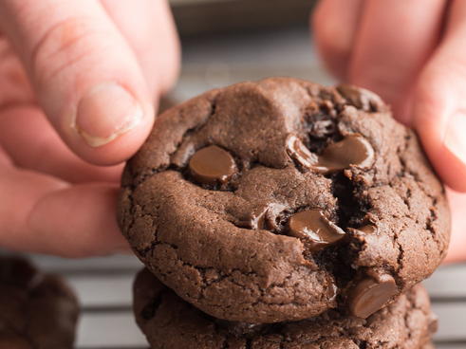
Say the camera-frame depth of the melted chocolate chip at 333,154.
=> 20.9 cm
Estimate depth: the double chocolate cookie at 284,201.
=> 20.2 cm
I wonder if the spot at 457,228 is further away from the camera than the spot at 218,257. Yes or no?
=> yes
